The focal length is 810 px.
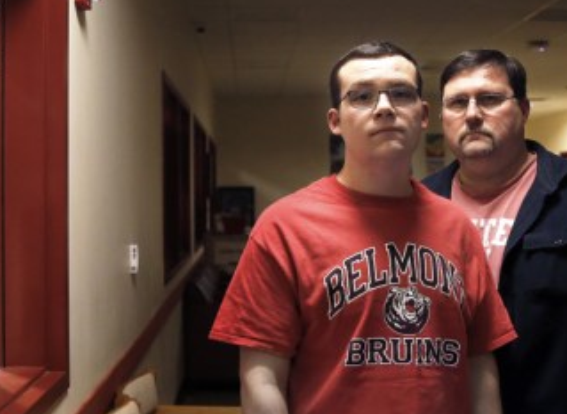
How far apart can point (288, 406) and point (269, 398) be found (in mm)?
87

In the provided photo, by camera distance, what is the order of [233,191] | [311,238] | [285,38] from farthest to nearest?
[233,191]
[285,38]
[311,238]

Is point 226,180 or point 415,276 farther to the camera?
point 226,180

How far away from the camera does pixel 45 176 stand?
1.95 m

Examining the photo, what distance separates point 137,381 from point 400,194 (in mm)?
1831

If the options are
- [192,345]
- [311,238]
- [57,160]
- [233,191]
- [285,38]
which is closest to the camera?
[311,238]

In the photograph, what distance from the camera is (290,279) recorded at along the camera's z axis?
1406 millimetres

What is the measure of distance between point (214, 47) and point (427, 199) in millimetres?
6970

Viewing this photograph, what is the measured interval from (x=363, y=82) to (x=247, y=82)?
32.4ft

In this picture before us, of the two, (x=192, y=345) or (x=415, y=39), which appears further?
(x=415, y=39)

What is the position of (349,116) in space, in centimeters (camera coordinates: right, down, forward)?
(12, -17, 148)

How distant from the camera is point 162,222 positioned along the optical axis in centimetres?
470

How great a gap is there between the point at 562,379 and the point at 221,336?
2.44ft

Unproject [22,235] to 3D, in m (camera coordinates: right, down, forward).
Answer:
(-0.64, 0.07, 1.93)

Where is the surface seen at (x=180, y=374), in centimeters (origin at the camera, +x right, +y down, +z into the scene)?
(-75, 120, 577)

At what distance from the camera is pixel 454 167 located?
6.75 feet

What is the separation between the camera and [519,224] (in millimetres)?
1758

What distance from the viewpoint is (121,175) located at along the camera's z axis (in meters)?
3.15

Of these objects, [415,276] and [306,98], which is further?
[306,98]

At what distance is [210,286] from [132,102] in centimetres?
317

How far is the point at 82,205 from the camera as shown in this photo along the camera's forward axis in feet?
7.67

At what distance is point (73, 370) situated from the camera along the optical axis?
2.18 metres

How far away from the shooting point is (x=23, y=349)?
1.95 m
